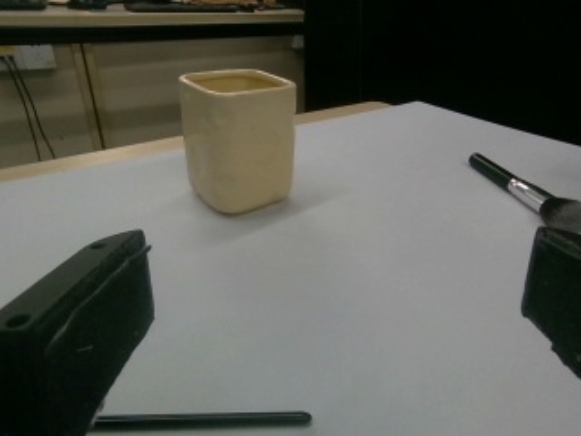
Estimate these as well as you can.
depth at point <396, 271>: 29.1 centimeters
point <556, 226> depth estimate: 34.3 centimeters
direct distance point <447, 218>–point <396, 271>: 10.4 centimeters
